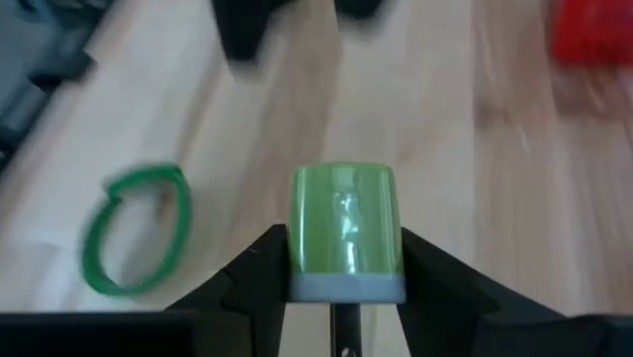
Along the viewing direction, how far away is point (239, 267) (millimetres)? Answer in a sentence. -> Point (239, 267) lies at roughly 77 mm from the camera.
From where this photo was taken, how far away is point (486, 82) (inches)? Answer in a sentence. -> Point (486, 82) has a depth from the camera of 8.9 in.
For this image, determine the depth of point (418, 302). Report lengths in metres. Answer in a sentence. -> Seen from the camera, point (418, 302) lies at a depth of 0.083 m.
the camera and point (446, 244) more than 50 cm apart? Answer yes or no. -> No.
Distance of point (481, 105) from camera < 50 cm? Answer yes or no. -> Yes.
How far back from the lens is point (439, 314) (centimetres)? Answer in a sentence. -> The z-distance from the camera to point (439, 314) is 7.3 cm.
